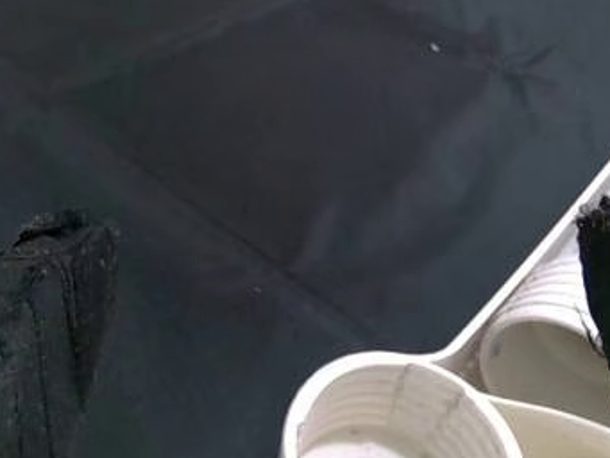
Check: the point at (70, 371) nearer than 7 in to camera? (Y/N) Y
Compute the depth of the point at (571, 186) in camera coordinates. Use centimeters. The depth is 31.4 cm.
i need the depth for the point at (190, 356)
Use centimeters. Close to 21.9 cm.
